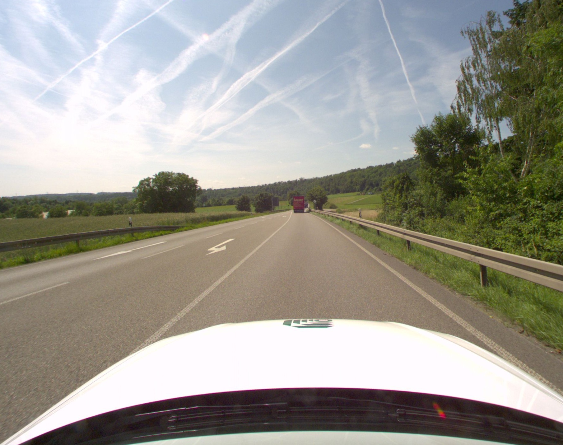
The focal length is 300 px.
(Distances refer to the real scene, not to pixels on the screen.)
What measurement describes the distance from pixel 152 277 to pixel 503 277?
23.7ft

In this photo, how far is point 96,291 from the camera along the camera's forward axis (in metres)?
6.17

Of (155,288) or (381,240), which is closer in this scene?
(155,288)

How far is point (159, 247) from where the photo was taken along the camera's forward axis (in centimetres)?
1311

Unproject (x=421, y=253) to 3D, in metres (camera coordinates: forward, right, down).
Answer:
(7.86, 3.75, 0.81)

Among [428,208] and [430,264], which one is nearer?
[430,264]

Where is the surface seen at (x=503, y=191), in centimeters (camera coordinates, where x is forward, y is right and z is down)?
(1046, 815, -110)

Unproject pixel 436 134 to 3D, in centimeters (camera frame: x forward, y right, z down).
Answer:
(2644, 1434, -803)

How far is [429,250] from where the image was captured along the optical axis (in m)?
8.38

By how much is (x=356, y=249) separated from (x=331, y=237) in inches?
157

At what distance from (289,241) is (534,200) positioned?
8.79 metres

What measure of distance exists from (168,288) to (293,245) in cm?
627

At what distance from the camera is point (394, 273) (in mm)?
6581

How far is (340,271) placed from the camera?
686cm

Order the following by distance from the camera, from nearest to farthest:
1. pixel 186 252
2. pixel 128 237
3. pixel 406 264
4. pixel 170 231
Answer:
pixel 406 264 < pixel 186 252 < pixel 128 237 < pixel 170 231

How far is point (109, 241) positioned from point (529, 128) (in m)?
22.5

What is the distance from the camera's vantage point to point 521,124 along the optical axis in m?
12.0

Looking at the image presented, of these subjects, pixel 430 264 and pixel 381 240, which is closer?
pixel 430 264

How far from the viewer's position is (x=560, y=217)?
8.40 meters

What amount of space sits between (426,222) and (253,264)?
13.5 m

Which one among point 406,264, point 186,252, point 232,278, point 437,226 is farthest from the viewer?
point 437,226

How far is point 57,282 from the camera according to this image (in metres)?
7.41

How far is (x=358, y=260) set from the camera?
8.18 m
